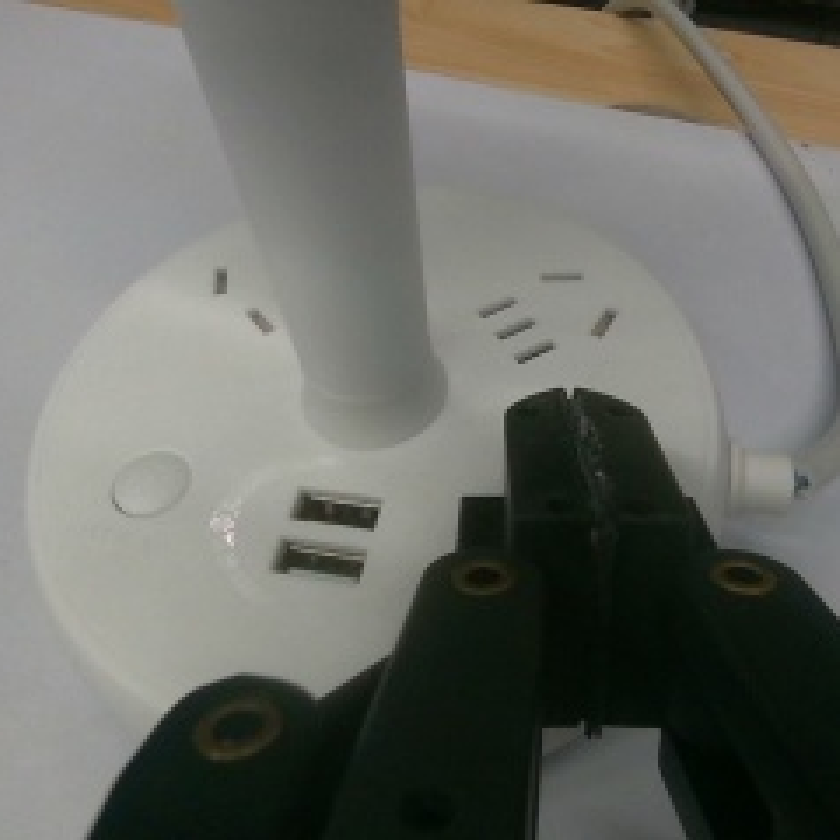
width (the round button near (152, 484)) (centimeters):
1.2
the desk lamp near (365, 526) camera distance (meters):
0.116
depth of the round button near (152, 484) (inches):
4.8
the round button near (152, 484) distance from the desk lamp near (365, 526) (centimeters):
3.6
